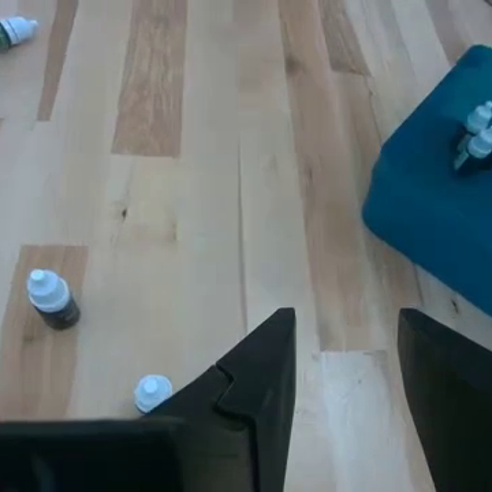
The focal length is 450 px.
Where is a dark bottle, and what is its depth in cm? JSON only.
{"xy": [49, 294], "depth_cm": 21.6}
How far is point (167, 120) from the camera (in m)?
0.337
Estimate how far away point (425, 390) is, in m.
0.087
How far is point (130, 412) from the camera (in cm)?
23.3
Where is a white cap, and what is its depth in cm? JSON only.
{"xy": [153, 391], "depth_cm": 19.7}
